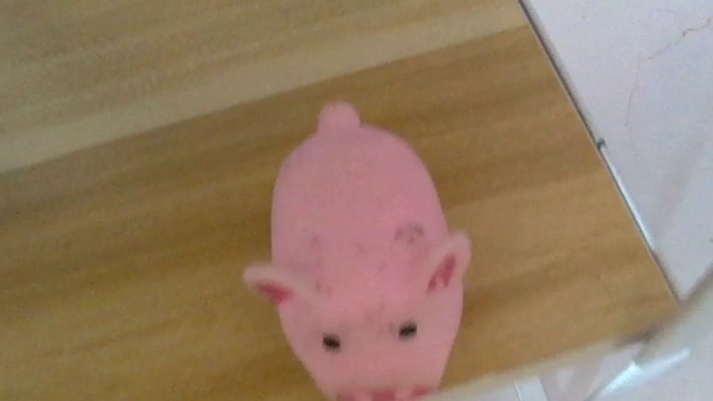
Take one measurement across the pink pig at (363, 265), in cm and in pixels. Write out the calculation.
True size: about 4.5 cm
Edges: (320, 390), (406, 143)
Size in pixels = sqrt((406 - 320)^2 + (390 - 143)^2) = 262 px
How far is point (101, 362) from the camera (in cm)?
10.7
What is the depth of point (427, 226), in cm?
9.3
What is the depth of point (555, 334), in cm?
10.3
